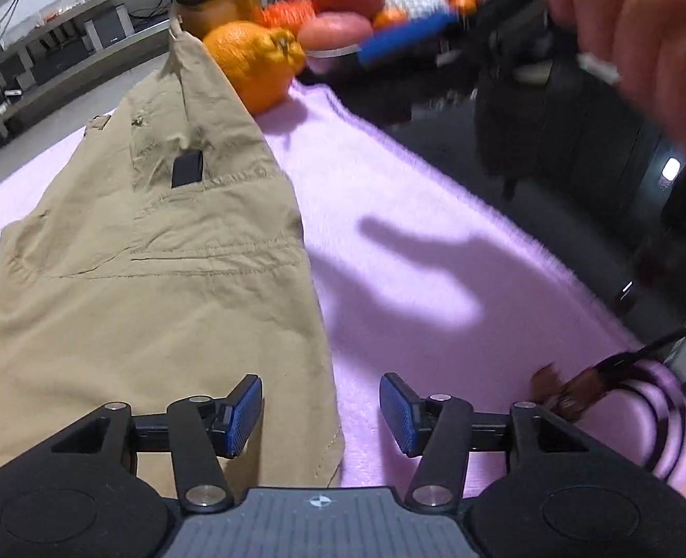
(1) In this picture, how far from the camera is the surface at (499, 227) in inches? Digits only.
Solution: 8.8
(2) How far back from the lens is the surface at (43, 146) in inches? Digits only.
Solution: 50.2
(3) the camera and the surface at (253, 165) less than 20 inches apart? Yes or no?
Solution: yes
